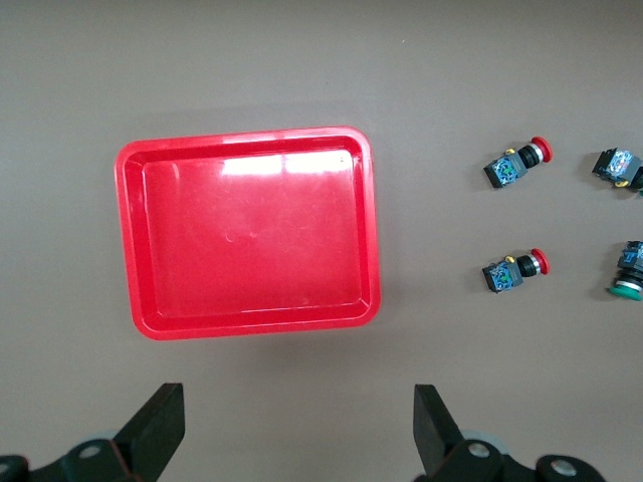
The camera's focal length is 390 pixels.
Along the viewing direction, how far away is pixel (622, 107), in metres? 0.529 m
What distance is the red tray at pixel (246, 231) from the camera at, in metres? 0.538 m
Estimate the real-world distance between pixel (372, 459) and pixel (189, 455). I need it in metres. 0.270 m
